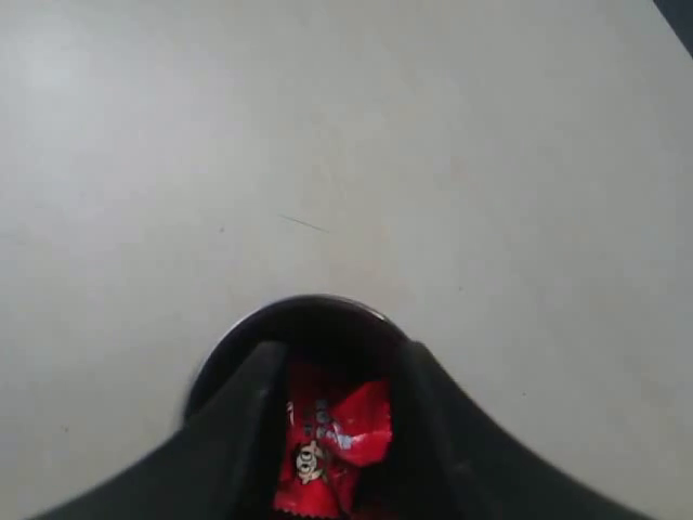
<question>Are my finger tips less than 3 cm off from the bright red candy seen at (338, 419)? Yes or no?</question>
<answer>No.</answer>
